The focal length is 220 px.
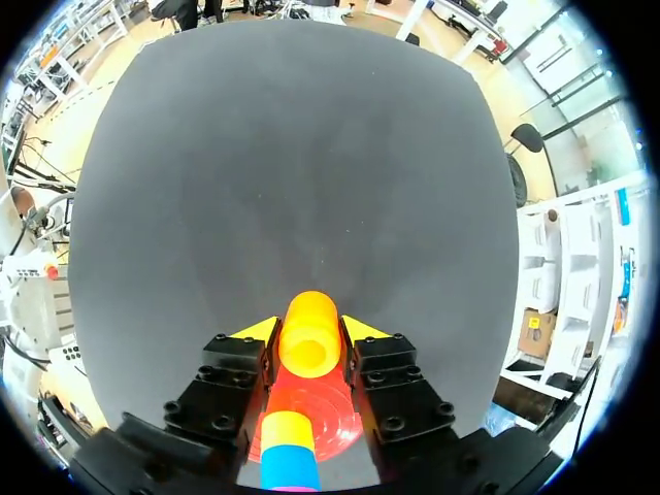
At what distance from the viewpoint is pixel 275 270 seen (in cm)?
18.5

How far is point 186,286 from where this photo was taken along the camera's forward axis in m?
0.172

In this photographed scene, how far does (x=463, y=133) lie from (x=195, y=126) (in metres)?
0.347

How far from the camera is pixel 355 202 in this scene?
7.86 inches

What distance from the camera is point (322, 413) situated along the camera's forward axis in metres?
0.155

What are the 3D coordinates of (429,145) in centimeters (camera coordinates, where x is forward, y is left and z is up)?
(22.0, -13.5, 11.4)

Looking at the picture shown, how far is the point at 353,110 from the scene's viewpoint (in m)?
0.209

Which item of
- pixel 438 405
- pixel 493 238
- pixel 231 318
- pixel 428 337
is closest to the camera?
pixel 438 405

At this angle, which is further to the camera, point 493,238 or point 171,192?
point 493,238

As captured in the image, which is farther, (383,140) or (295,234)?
(383,140)

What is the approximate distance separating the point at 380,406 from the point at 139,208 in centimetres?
25.1

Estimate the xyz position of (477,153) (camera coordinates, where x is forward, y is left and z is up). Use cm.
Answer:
(23.5, -23.4, 12.8)

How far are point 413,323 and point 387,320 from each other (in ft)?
0.105

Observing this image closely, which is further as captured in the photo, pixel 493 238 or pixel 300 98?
pixel 493 238

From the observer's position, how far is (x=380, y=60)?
8.93 inches

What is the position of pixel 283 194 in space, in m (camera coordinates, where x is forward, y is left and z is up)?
(0.191, 0.031, 0.042)

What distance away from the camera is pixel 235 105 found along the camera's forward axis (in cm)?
19.2

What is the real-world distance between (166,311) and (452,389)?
0.356 meters

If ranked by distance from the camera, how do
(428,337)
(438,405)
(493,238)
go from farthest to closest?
(493,238)
(428,337)
(438,405)

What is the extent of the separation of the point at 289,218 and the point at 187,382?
0.665 feet

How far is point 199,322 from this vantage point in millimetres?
171

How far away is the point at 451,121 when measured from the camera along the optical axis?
23.3cm

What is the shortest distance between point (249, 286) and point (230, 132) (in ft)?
0.499
